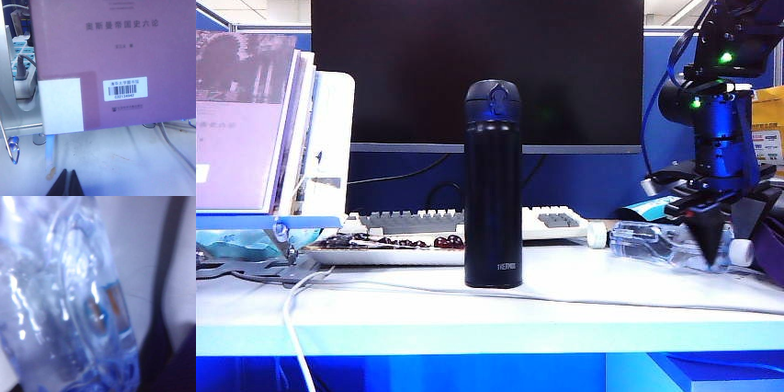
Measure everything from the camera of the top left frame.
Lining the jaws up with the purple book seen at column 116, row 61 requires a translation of 33 mm right and 31 mm up.
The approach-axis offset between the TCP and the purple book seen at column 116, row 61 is 87 mm.
